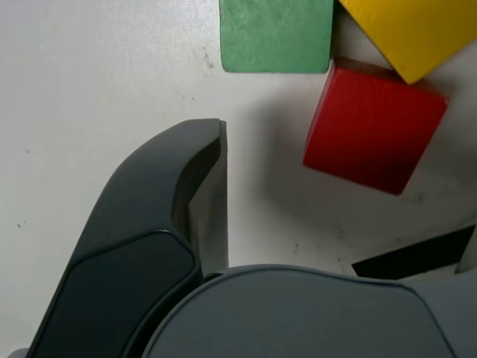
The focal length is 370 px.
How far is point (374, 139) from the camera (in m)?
0.13
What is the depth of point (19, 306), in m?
0.30
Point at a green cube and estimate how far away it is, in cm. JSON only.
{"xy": [278, 10], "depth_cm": 12.9}
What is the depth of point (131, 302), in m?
0.07
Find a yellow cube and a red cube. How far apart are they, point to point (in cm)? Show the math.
Yellow cube: at (425, 1), depth ~ 11.2 cm
Red cube: at (375, 127), depth ~ 12.9 cm
Difference across the image ~ 3.8 cm
Depth difference = 12.9 - 11.2 = 1.7 cm
Distance = sqrt(difference across the image**2 + depth difference**2) = sqrt(3.8**2 + 1.7**2) = 4.2 cm
